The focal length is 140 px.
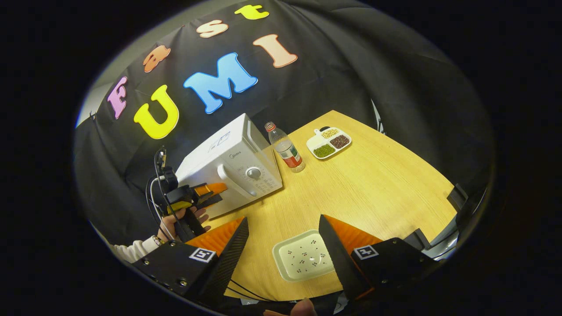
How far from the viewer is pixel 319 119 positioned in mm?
701

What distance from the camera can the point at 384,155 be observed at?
1.160 feet

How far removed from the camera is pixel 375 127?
2.620 feet

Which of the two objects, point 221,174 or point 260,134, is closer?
point 221,174

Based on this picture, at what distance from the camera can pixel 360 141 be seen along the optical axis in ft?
1.460

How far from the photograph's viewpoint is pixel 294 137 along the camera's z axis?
0.690m

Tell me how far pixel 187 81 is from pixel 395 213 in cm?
105.2

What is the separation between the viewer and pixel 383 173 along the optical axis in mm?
319

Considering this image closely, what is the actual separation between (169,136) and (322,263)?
96.3cm

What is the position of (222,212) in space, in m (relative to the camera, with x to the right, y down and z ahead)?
(-0.238, 0.234, 0.501)

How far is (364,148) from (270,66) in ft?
2.149

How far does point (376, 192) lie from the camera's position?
0.969ft

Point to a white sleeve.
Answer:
(132, 250)

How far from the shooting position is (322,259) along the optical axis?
0.789ft

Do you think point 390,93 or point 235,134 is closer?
point 235,134

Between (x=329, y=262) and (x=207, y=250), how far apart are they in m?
0.293

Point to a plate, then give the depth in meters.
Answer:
(303, 260), 0.257 meters

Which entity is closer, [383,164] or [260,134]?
[383,164]

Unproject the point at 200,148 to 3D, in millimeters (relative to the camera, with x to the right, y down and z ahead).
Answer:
(-357, -68, 547)
